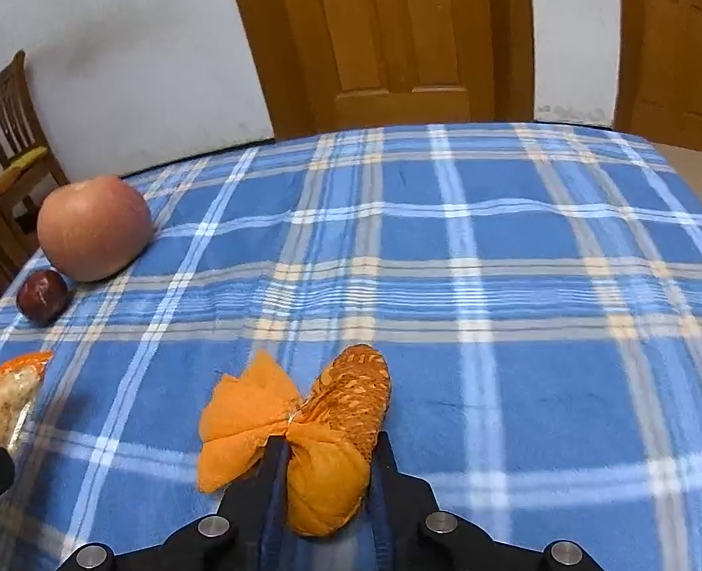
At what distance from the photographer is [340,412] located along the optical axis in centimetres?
10.8

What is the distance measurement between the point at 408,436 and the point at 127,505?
0.357 feet

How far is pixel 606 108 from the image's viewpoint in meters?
1.258

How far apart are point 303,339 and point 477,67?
5.393 feet

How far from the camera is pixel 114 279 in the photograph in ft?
0.751

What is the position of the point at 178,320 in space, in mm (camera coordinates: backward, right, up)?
(-190, -86, -16)

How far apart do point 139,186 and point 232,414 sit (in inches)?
11.78

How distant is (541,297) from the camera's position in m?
0.164

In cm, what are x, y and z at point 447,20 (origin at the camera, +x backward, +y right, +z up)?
(-130.9, 37.8, 103.8)

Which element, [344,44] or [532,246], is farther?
[344,44]

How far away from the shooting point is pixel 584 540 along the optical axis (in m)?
0.091

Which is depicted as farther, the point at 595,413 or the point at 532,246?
the point at 532,246

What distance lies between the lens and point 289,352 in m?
0.164

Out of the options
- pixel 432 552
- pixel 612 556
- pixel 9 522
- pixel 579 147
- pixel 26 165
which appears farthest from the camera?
pixel 26 165

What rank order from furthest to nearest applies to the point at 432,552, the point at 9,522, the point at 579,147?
the point at 579,147, the point at 9,522, the point at 432,552

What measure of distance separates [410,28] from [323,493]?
1672 millimetres

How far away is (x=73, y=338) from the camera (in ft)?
0.645

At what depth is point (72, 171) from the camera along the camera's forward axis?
1571mm

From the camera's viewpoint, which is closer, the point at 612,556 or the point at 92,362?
the point at 612,556

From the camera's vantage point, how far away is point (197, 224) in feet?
0.835

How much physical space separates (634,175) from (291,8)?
1552 mm

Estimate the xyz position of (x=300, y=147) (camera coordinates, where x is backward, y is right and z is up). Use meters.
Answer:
(-0.313, -0.039, 0.111)

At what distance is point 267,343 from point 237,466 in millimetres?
68
